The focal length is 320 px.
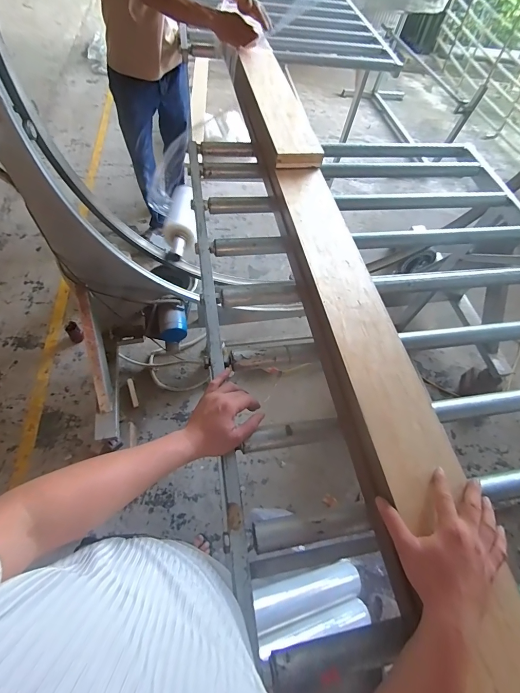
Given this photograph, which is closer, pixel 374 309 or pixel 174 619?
pixel 174 619

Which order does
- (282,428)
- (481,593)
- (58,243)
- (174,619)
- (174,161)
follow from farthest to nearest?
1. (174,161)
2. (58,243)
3. (282,428)
4. (481,593)
5. (174,619)

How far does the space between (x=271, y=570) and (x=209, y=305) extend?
473 millimetres

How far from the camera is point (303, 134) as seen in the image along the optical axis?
2.678ft

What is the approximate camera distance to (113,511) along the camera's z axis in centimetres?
43.3

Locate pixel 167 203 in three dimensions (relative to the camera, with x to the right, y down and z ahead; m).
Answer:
(-0.417, -0.644, 1.414)

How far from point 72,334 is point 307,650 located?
1585 millimetres

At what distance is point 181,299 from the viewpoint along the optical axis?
4.348 feet

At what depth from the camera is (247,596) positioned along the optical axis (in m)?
0.463

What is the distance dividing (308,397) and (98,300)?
1.012m

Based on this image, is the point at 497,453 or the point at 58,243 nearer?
the point at 58,243

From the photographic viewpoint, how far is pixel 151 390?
153.5 cm

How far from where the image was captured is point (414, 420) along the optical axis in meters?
0.516

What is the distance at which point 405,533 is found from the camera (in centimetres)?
41.7

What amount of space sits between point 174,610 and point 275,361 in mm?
399

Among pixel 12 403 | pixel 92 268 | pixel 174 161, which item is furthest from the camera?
pixel 12 403

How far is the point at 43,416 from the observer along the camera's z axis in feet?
4.885

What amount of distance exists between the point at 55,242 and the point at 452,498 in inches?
45.48

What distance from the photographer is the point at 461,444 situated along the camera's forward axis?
1.644 meters

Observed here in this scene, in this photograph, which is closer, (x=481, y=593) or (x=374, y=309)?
(x=481, y=593)

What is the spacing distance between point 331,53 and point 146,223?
4.862 ft

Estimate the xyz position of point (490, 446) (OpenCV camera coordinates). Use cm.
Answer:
(114.5, 49.2, 166.4)

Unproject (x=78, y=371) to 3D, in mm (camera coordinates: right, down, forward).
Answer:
(-889, 121, 1578)
